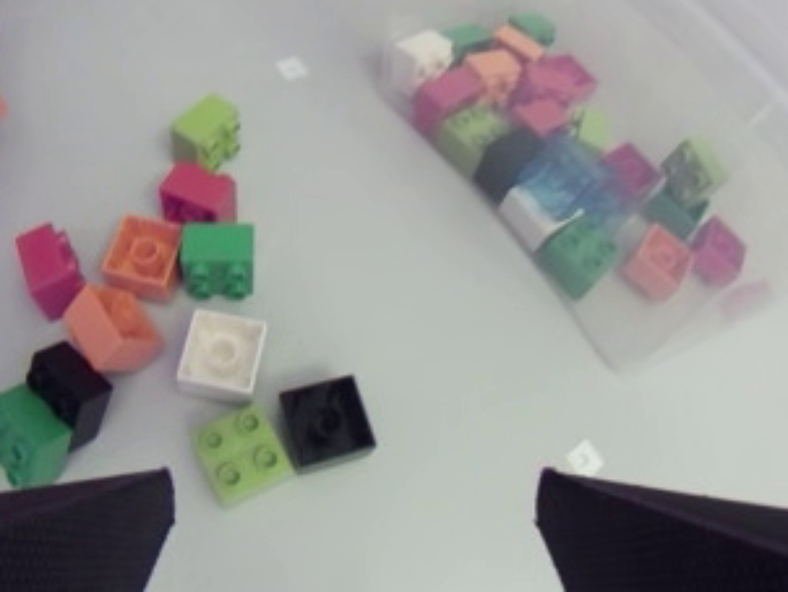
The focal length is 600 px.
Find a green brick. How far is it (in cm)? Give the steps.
Position in the image: (238, 444)
Opposite edges: (222, 417), (259, 492)
Span in the image = sqrt((259 - 222)^2 + (492 - 417)^2) = 84 px
Real span ≈ 3.3 cm
Distance = focal length * real span / span in the image = 600 * 3.3 / 84 = 23.6 cm
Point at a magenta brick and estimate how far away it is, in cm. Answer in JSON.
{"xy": [53, 275], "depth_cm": 23.0}
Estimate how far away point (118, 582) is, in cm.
8.1
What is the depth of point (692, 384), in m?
0.29
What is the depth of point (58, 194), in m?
0.28
